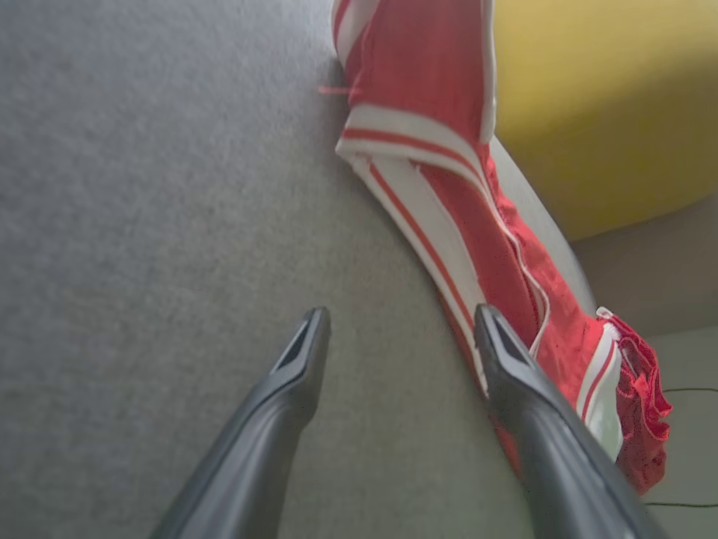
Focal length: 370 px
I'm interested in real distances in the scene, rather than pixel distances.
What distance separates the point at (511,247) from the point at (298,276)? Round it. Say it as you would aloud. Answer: eleven centimetres
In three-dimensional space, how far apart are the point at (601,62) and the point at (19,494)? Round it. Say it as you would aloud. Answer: seventy-two centimetres
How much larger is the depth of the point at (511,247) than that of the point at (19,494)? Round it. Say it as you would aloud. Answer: eleven centimetres
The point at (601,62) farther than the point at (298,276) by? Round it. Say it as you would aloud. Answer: forty centimetres
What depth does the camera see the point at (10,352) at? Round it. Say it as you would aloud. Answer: seven centimetres
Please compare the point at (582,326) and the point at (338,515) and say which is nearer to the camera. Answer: the point at (338,515)
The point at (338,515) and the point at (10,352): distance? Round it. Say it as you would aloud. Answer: nine centimetres
